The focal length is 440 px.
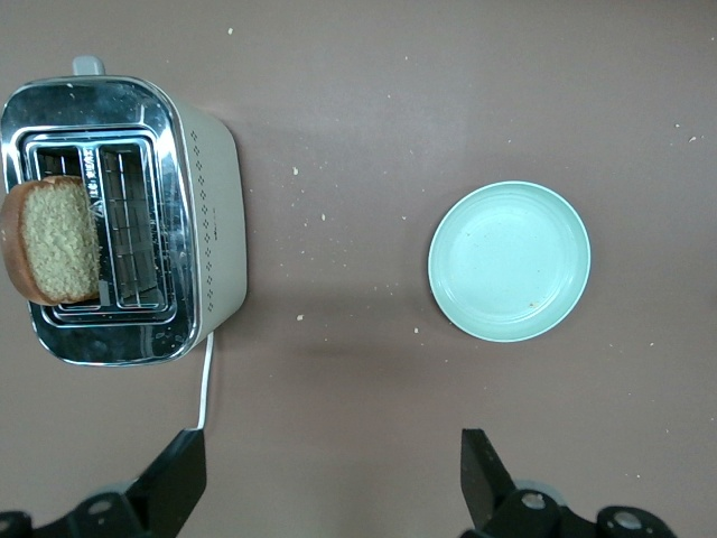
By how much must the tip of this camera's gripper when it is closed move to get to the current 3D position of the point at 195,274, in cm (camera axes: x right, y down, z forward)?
(-13.4, -6.2, 21.2)

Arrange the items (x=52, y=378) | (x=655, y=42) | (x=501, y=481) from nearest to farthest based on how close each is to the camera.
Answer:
(x=501, y=481), (x=655, y=42), (x=52, y=378)

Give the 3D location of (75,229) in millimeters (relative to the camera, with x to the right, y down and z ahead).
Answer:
(-244, -38, 367)

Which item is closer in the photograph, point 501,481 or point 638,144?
point 501,481

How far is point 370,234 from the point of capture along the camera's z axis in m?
0.542

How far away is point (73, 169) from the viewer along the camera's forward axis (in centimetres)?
38.0

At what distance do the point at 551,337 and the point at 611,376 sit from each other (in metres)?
0.099

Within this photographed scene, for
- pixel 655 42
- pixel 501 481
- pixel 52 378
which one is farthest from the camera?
pixel 52 378

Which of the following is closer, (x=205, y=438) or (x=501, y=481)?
(x=501, y=481)

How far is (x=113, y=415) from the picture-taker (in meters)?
0.586

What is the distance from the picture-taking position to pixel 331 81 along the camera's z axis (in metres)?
0.512

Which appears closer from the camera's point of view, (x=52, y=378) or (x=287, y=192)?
(x=287, y=192)

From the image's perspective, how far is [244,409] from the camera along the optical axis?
1.912ft

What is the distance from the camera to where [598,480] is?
597mm

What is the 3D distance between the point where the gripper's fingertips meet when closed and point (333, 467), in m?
0.480

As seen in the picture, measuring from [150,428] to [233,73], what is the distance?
0.476 metres

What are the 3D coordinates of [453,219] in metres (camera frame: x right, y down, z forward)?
(0.110, -0.066, 0.525)

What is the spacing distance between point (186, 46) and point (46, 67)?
0.170 m

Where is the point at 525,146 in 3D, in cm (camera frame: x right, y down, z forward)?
(19.8, -15.4, 52.3)

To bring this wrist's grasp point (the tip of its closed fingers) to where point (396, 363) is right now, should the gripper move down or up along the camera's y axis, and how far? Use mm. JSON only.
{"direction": "down", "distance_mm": 55}

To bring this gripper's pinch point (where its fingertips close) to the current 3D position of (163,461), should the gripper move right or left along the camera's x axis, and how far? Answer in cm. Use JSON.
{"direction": "left", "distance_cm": 4.8}

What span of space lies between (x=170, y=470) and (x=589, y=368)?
57.5 cm

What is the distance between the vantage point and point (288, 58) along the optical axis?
0.508 metres

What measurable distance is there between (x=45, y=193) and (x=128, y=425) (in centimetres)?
37.4

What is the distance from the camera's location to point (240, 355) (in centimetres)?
57.0

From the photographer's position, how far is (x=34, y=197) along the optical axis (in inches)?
12.99

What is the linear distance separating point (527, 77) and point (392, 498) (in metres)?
0.574
